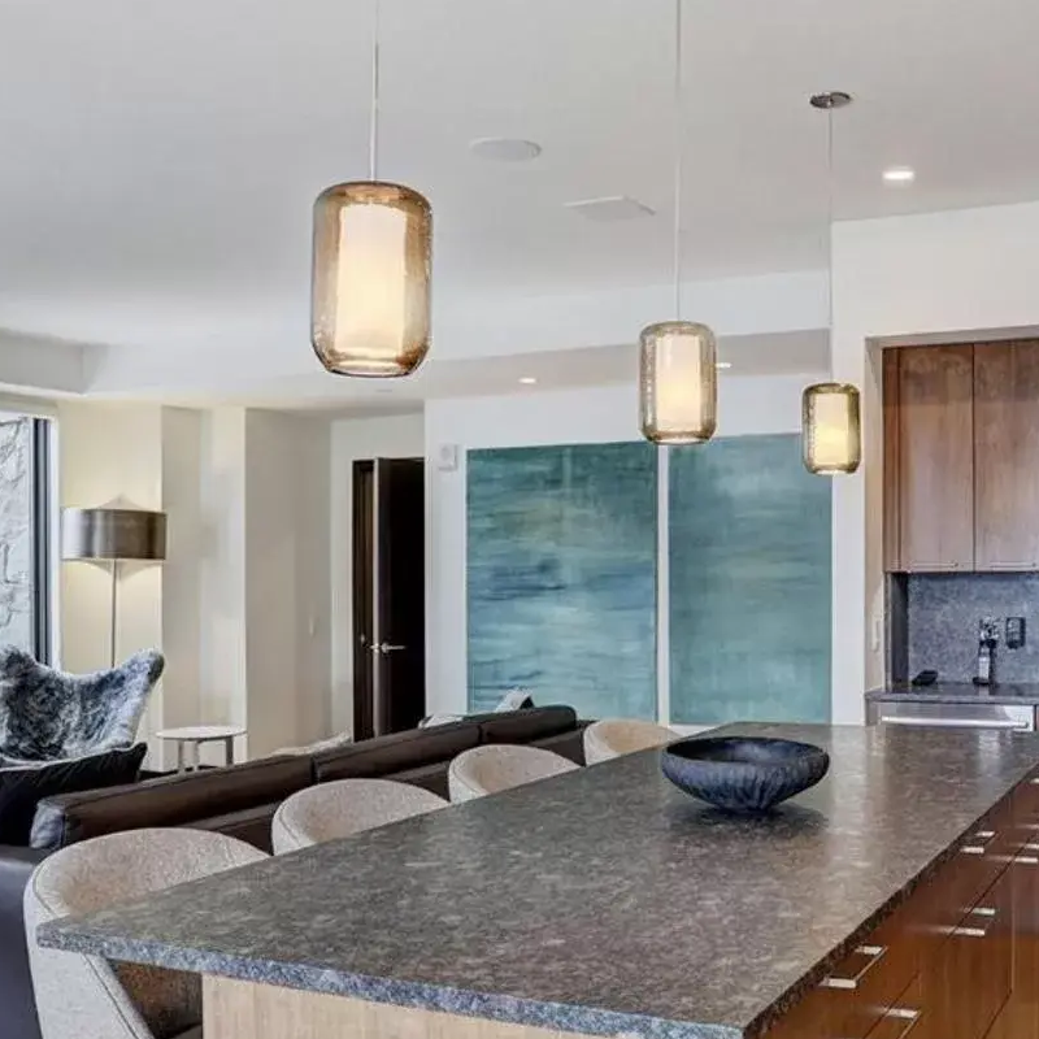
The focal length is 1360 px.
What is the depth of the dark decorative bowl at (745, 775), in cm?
266.8
